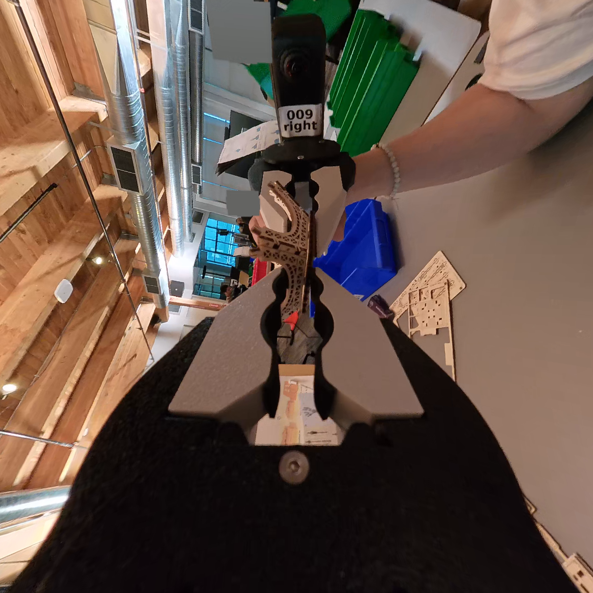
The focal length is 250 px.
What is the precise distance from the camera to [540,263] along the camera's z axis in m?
0.29

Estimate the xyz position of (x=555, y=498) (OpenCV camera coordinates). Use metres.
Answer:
(0.254, 0.198, 0.244)

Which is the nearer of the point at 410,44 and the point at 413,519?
the point at 413,519

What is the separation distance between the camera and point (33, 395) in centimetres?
335.8

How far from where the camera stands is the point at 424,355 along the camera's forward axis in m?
0.08

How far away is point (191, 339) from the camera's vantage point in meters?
0.09

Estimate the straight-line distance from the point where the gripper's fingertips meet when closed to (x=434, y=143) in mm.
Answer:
278

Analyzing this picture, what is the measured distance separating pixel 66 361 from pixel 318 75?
501.0 centimetres

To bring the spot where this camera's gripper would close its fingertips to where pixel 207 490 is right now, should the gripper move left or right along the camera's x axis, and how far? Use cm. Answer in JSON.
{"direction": "left", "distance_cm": 1.7}

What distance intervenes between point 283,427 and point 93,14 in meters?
4.01

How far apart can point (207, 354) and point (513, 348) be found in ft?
1.21

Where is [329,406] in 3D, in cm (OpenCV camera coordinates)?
(1.0, 3.2, 7.2)

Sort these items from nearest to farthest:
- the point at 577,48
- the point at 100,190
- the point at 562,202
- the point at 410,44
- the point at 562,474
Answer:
the point at 577,48 → the point at 562,474 → the point at 562,202 → the point at 410,44 → the point at 100,190

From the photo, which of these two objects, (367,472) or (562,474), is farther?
(562,474)

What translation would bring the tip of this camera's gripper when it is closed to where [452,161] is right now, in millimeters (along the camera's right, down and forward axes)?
(190, -151, 151)

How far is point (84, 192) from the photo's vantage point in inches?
149.20

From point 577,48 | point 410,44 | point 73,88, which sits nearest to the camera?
point 577,48

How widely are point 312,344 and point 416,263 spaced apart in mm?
2622

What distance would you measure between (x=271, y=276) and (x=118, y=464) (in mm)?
85

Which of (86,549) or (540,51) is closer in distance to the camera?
(86,549)

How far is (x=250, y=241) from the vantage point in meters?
4.87

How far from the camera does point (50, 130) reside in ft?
8.97

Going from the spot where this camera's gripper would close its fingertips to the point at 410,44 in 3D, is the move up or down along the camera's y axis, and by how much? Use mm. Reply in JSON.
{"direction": "up", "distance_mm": 665}

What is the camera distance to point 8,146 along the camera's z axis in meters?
2.43

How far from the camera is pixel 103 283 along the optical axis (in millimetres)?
4465

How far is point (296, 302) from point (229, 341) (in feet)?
0.19

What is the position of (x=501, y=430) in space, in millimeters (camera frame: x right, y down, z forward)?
(247, 161, 299)
